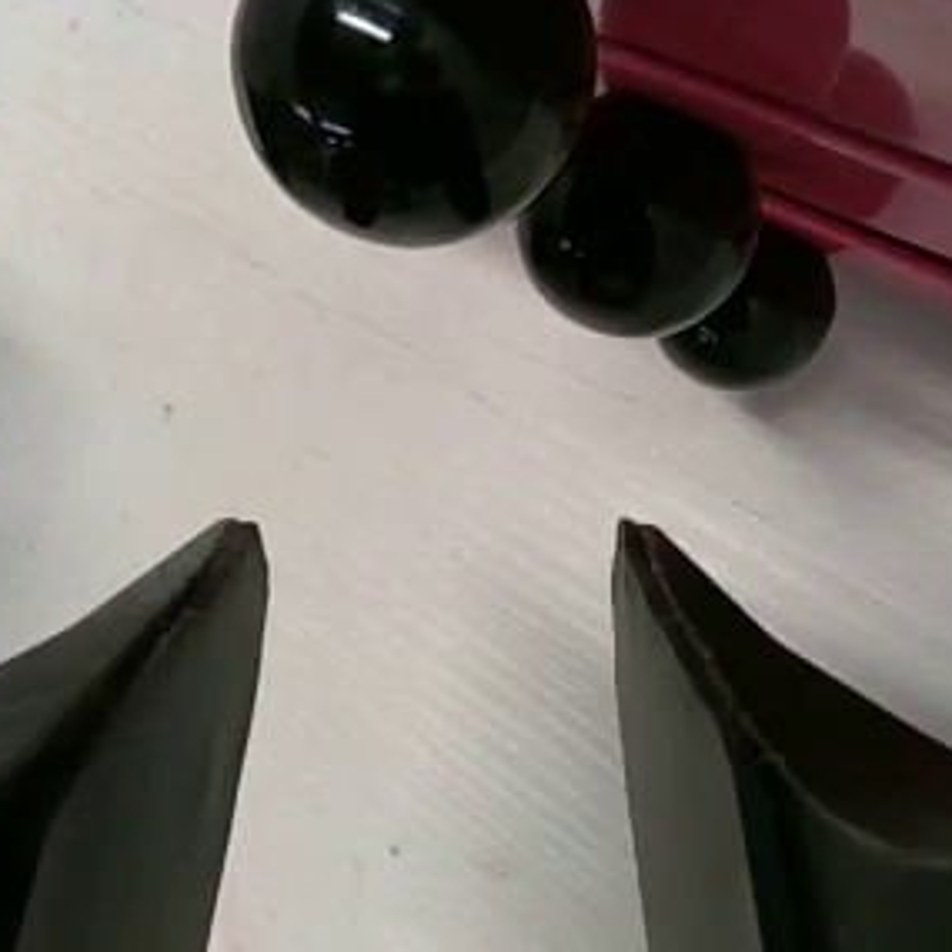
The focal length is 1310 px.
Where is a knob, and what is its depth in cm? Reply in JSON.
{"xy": [412, 38], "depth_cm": 9.8}
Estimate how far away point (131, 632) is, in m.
0.11
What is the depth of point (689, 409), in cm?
25.5
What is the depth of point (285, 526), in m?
0.29
